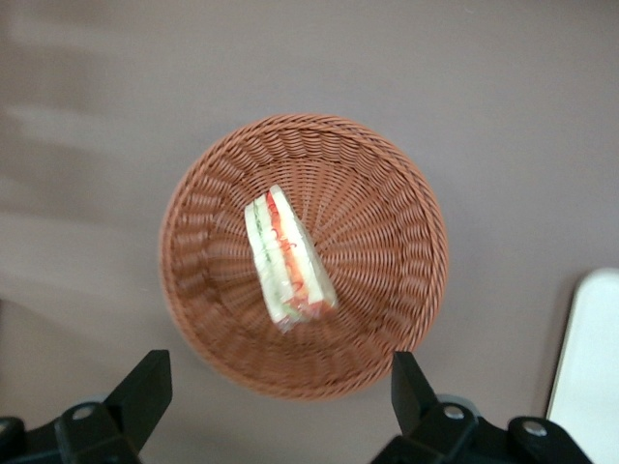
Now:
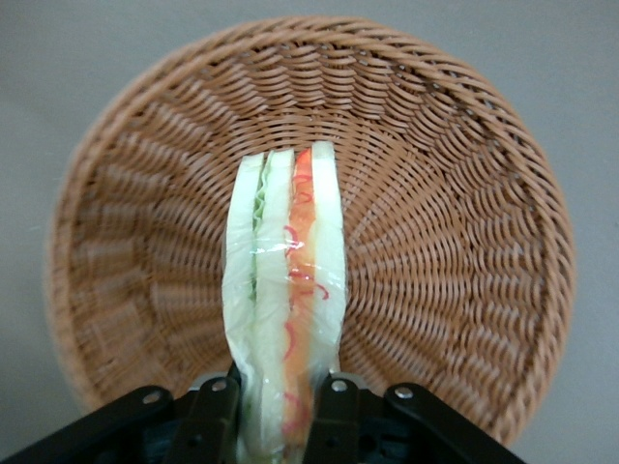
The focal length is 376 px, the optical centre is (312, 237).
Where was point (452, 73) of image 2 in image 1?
[327, 122]
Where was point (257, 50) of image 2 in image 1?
[229, 150]
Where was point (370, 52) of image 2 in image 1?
[284, 129]
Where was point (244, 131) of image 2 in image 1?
[237, 191]
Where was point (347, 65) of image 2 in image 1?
[275, 138]
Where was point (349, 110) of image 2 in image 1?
[288, 157]
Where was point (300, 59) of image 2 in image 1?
[251, 145]
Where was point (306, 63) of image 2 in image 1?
[254, 145]
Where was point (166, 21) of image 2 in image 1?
[174, 150]
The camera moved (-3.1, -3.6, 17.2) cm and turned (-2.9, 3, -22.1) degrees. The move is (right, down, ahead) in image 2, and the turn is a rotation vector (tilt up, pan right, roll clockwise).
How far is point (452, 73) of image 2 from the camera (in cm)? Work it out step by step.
Match in image 1: (327, 122)
Lens distortion: small
Without the rotation = (327, 122) rotated by (2.9, -3, 22.1) degrees = (354, 112)
Parallax in x = 354 - 452 = -98 px
Pixels from centre = 354 - 312 = 42 px
Depth = (focal length × move right - pixels from centre × move ahead) / parallax = (376 × (-3.1) - 42 × 17.2) / (-98) = (-1165.6 - 722.4) / (-98) = -1888 / (-98) = 19.3 cm
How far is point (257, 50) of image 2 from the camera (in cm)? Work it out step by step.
Match in image 1: (229, 150)
Lens distortion: small
Without the rotation = (229, 150) rotated by (2.9, -3, 22.1) degrees = (251, 100)
Parallax in y = 100 - 50 = 50 px
Pixels from centre = 100 - 237 = -137 px
Depth = (focal length × move down - pixels from centre × move ahead) / parallax = (376 × (-3.6) - (-137) × 17.2) / 50 = (-1353.6 - (-2356.4)) / 50 = 1002.8 / 50 = 20.1 cm
